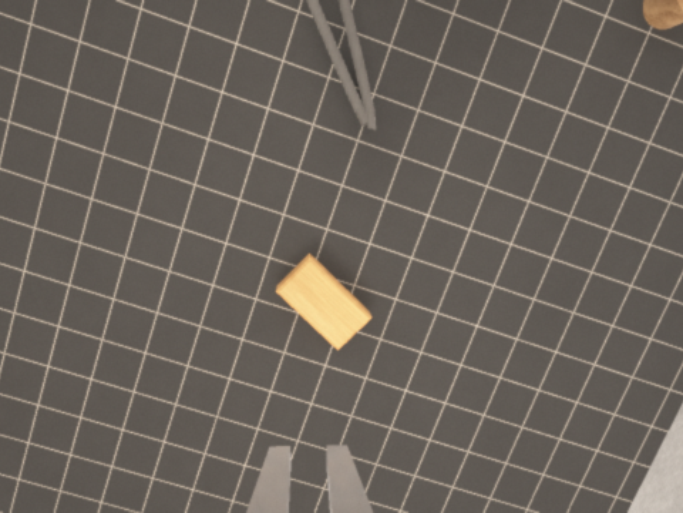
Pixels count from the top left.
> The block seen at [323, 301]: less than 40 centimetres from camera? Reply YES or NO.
YES
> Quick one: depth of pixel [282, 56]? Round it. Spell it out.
twenty-four centimetres
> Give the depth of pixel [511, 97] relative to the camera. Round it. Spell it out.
twenty-five centimetres
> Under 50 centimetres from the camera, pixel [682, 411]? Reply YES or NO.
NO
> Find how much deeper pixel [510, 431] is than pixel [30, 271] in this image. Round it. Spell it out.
four centimetres
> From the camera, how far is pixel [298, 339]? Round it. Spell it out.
twenty-six centimetres
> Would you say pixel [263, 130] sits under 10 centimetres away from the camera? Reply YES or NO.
NO
